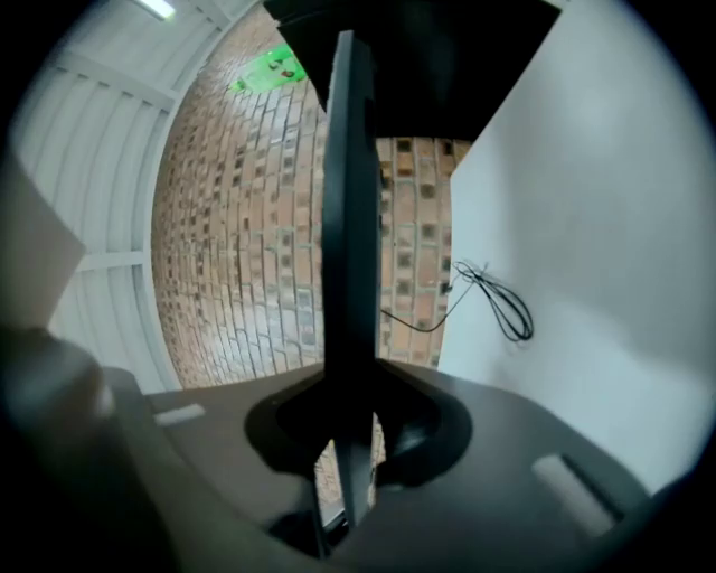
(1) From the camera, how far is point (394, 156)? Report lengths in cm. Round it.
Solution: approx. 40 cm
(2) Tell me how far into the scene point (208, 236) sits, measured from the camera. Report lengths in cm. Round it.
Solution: approx. 55 cm
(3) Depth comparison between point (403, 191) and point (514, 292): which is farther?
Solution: point (403, 191)
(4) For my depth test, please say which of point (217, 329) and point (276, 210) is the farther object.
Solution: point (217, 329)
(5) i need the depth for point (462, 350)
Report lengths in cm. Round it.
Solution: approx. 32 cm
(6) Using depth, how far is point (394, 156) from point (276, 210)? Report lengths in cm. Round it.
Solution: approx. 39 cm
